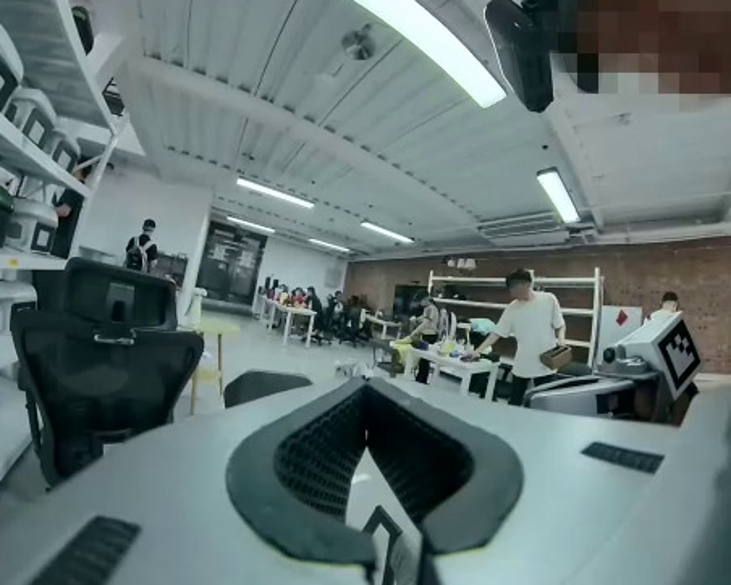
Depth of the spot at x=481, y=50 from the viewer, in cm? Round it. 111 centimeters
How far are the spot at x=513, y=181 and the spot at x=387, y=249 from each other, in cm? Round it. 306 centimeters
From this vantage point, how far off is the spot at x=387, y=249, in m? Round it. 5.35 meters
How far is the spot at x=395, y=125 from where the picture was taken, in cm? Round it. 216 centimeters
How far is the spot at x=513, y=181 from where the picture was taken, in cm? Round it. 271 centimeters
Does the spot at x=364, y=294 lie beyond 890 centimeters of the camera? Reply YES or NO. NO
